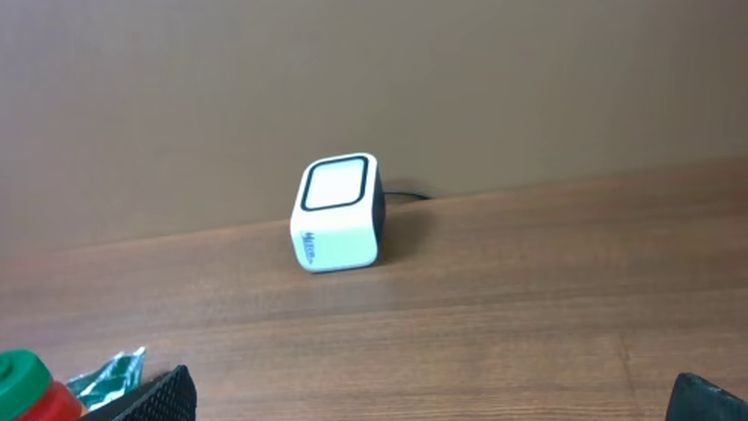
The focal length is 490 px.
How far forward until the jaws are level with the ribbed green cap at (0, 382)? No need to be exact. In the gripper's forward direction, the gap from the tips to the ribbed green cap at (0, 382) measures 12 cm.
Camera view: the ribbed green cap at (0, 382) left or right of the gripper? To line up with the ribbed green cap at (0, 382), the gripper must shift left.
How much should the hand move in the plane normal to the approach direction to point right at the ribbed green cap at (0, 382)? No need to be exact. In the tool frame, pointing the fingers straight at the ribbed green cap at (0, 382) calls for a shift of 23 cm to the left and 11 cm down.
